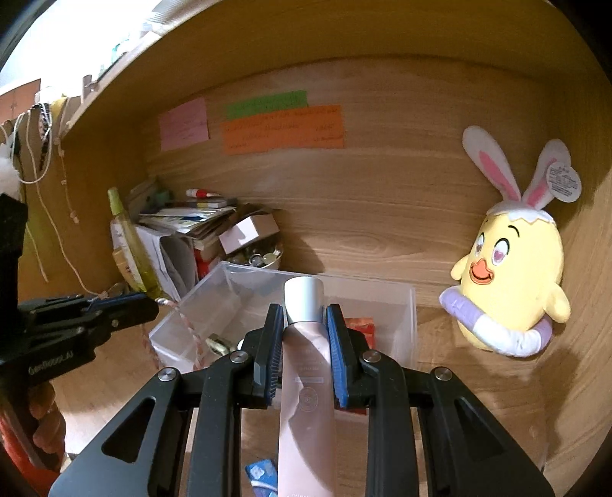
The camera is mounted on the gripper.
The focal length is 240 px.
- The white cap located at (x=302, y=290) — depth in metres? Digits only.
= 0.119
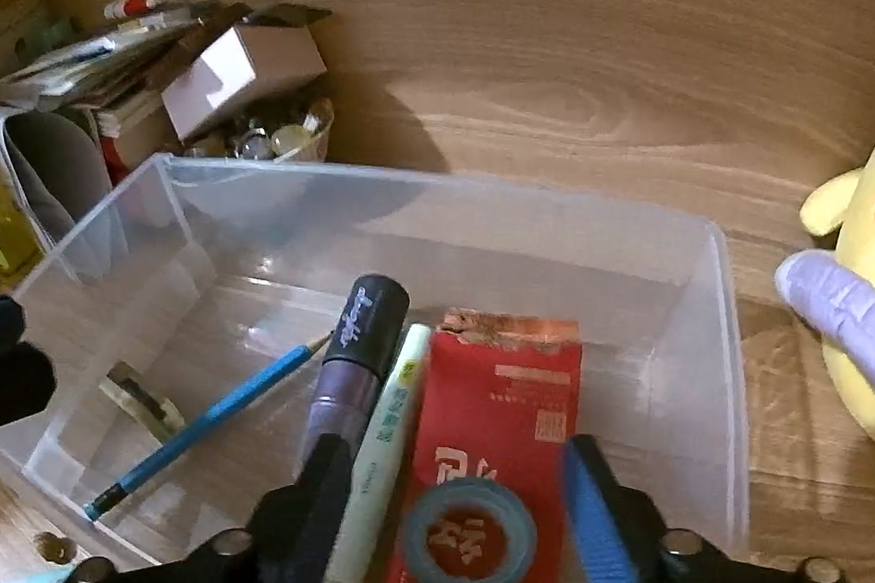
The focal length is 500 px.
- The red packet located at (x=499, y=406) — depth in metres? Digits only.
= 0.168
